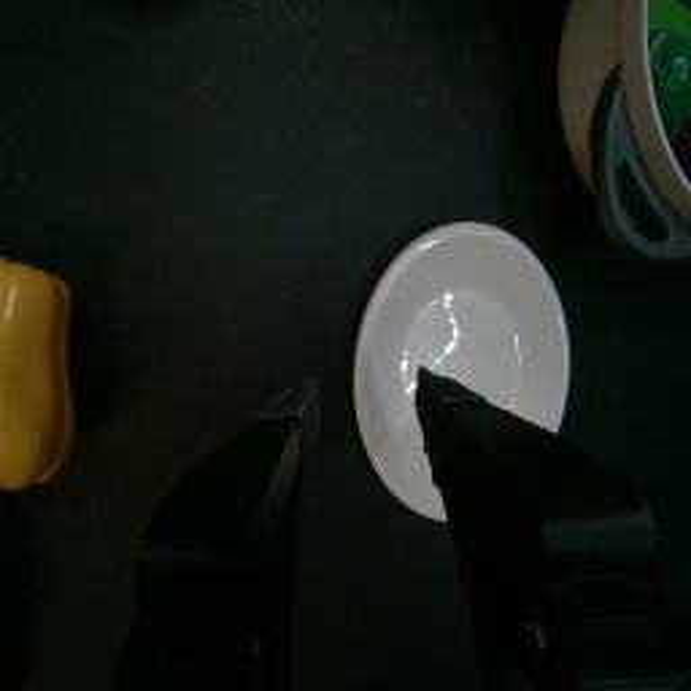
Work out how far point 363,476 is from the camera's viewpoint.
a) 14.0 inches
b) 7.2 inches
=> b)
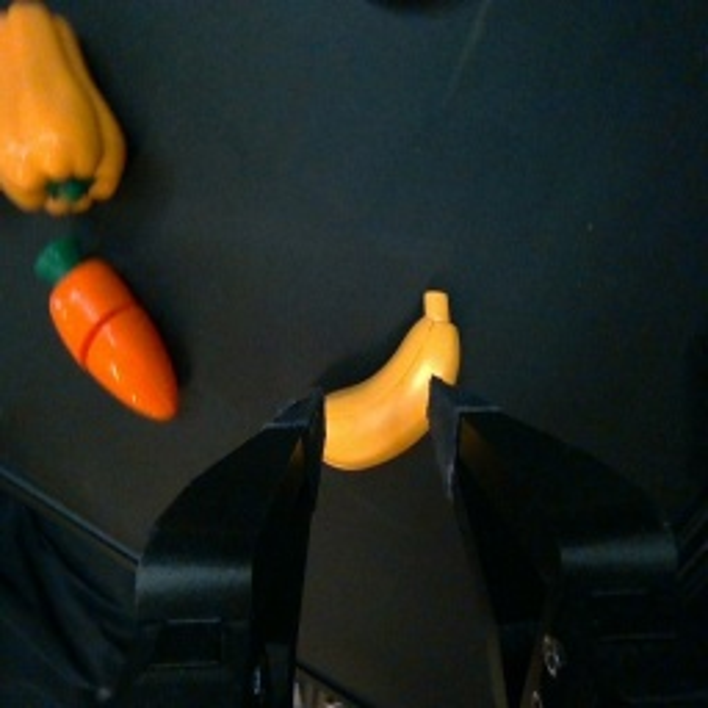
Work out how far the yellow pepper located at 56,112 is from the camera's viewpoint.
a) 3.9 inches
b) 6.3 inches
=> b)
